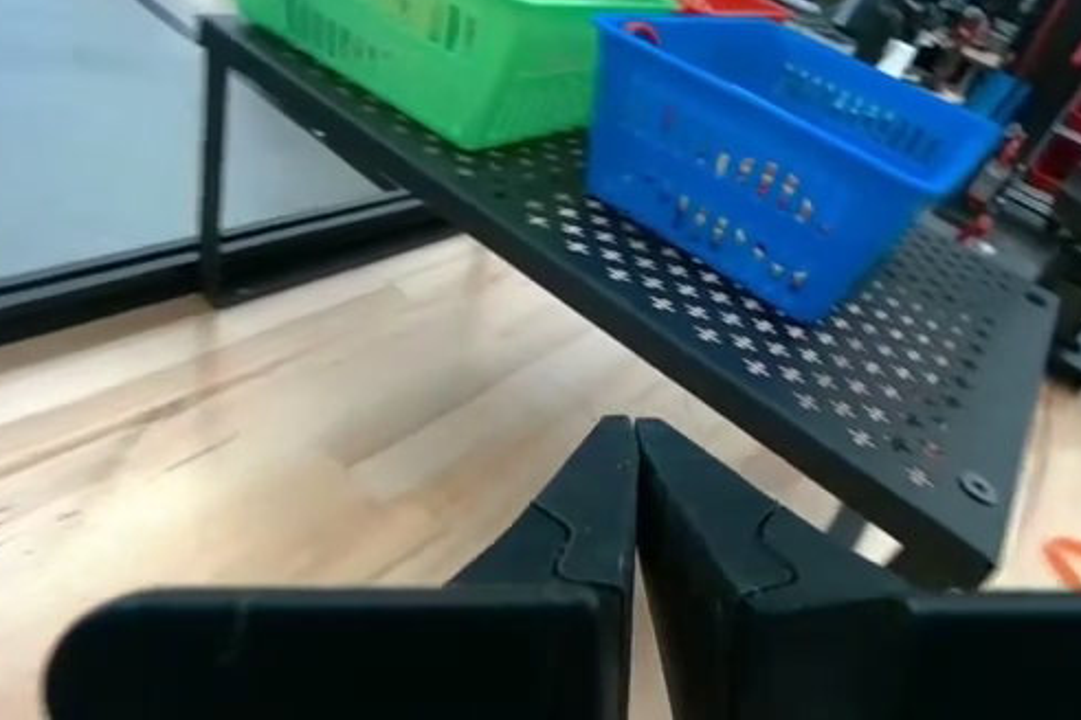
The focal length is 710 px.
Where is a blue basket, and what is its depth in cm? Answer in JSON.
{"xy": [776, 156], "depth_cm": 19.6}
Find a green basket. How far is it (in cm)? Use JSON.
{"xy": [464, 40], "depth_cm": 21.7}
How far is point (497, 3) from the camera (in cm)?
20.3
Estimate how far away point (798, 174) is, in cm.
19.5
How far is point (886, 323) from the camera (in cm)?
24.2
